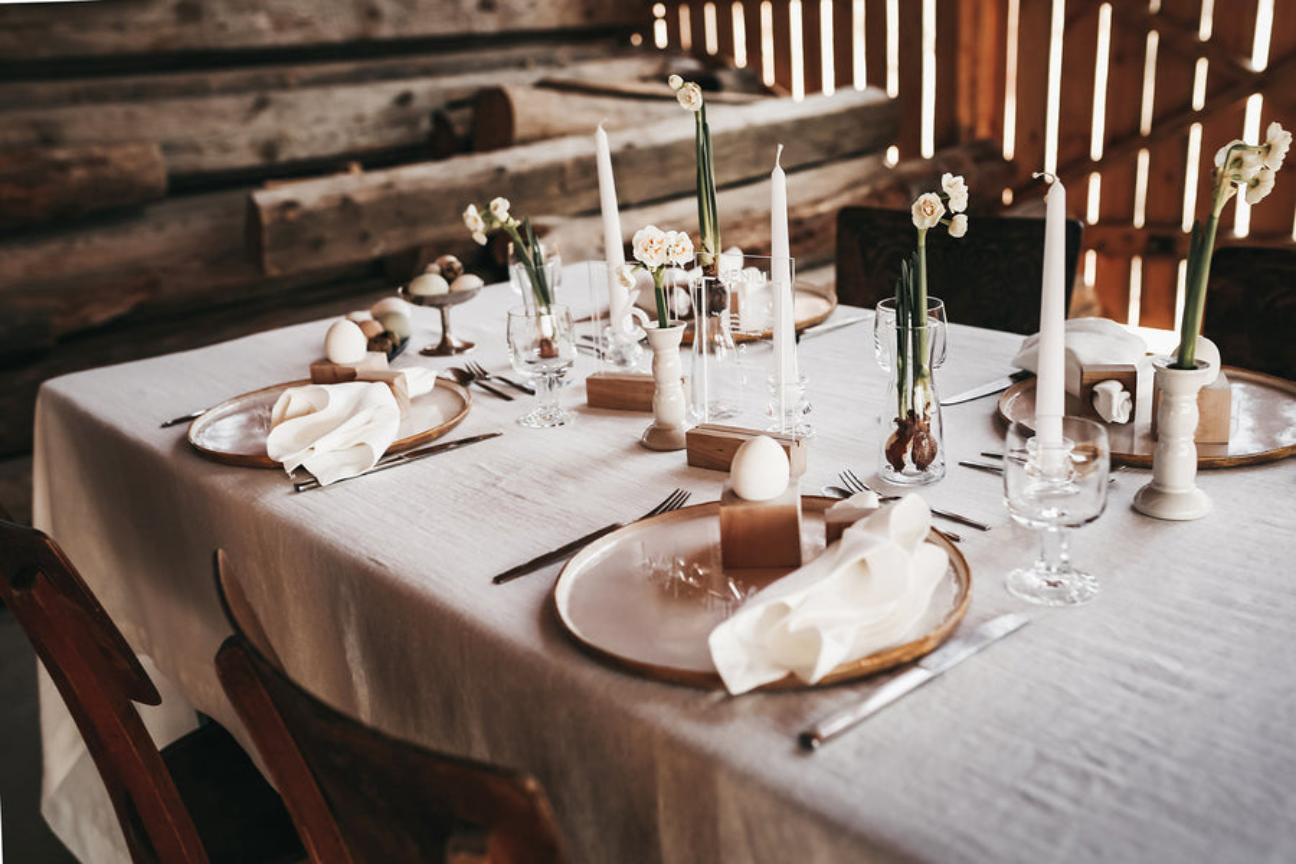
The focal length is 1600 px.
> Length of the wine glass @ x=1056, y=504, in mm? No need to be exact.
roughly 133 millimetres
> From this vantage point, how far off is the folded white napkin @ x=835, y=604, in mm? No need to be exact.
roughly 1050 millimetres
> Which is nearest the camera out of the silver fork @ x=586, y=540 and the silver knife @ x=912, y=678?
the silver knife
